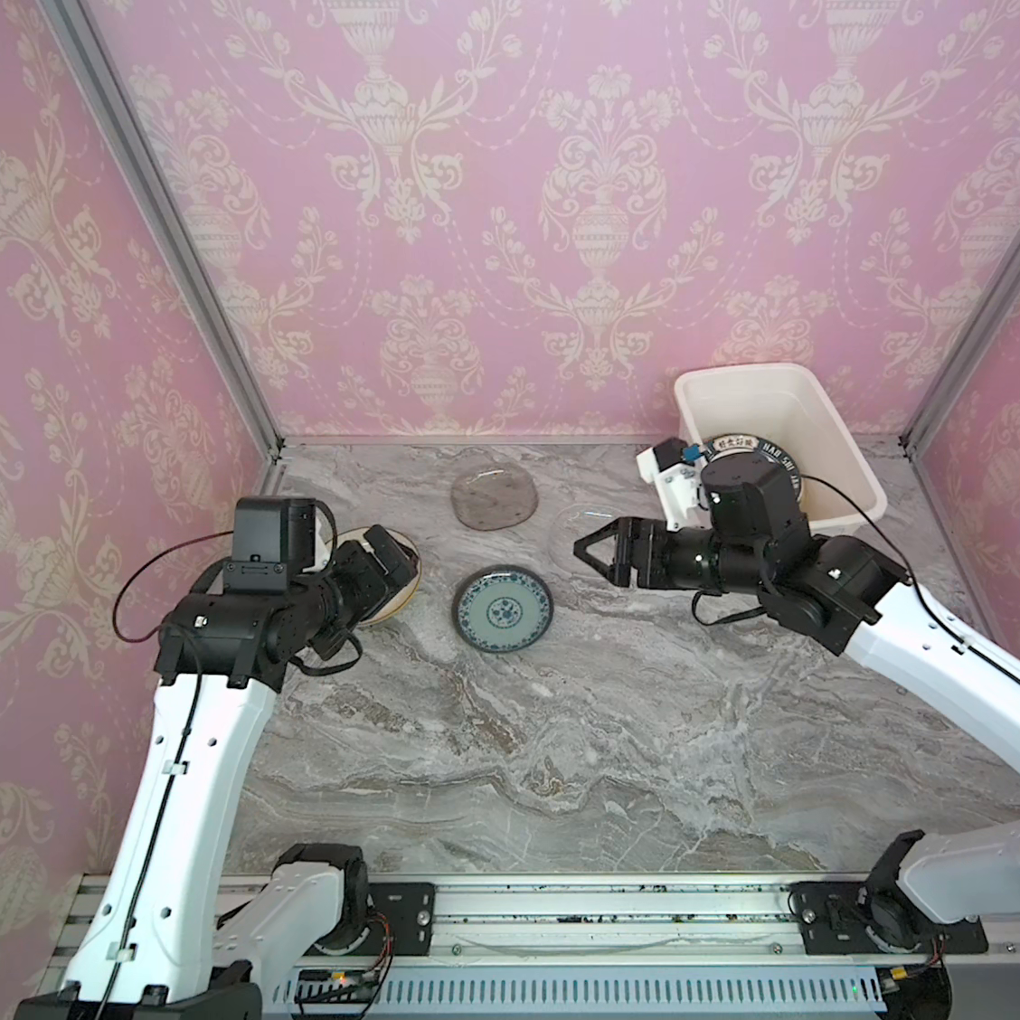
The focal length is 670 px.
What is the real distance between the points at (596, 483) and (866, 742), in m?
0.574
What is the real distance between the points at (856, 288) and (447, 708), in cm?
87.4
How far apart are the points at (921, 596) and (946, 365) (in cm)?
80.2
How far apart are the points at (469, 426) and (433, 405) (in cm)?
8.0
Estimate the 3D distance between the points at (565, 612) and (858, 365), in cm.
66.0
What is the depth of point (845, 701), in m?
0.924
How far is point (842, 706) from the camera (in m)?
0.917
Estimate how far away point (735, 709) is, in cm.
91.6
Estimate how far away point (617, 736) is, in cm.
89.1
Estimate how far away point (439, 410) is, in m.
1.224
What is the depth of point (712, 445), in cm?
115.5
